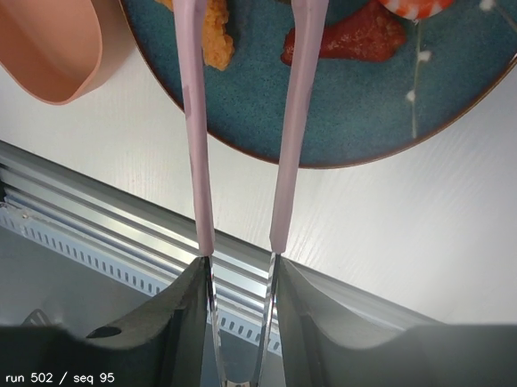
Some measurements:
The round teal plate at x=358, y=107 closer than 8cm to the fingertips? no
